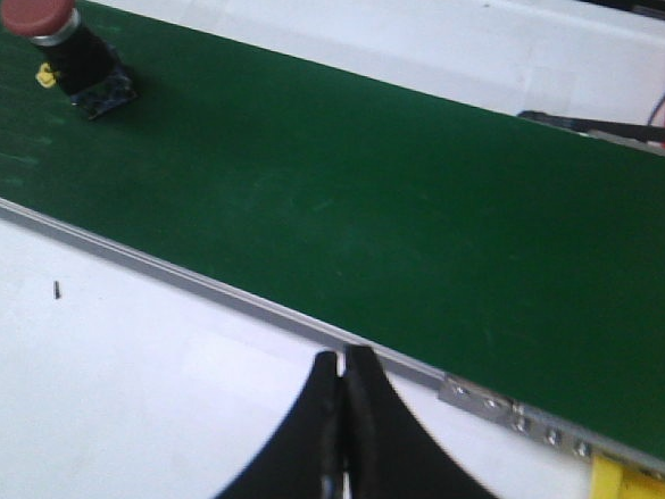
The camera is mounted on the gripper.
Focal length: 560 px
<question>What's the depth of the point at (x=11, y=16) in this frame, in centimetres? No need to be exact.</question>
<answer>28 cm</answer>
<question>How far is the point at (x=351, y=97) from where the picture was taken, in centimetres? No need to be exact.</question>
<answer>33 cm</answer>
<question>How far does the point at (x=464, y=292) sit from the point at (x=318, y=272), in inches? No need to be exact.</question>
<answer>3 in</answer>
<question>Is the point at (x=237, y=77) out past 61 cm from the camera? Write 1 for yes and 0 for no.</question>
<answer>0</answer>
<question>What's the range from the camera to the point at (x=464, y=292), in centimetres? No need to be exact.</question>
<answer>28 cm</answer>
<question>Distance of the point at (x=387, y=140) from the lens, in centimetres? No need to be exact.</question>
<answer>32 cm</answer>
